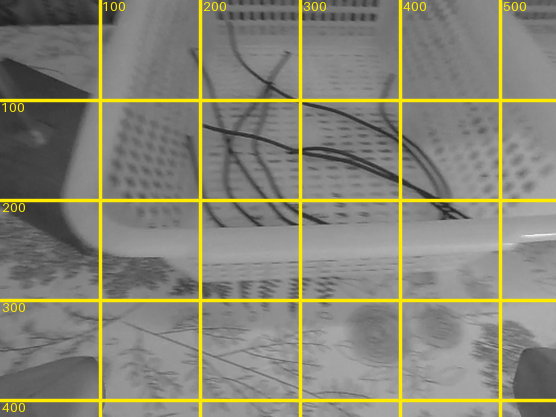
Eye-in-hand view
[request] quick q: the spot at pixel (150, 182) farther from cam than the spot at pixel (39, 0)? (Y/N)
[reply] N.
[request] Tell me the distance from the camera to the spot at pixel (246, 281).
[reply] Approx. 27 cm.
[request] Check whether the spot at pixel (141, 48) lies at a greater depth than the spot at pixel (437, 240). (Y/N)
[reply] Y.
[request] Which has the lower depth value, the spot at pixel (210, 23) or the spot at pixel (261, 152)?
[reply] The spot at pixel (261, 152).
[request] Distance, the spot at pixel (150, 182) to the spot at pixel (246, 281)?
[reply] Approx. 9 cm.
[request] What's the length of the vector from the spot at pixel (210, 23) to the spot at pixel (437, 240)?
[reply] Approx. 34 cm.
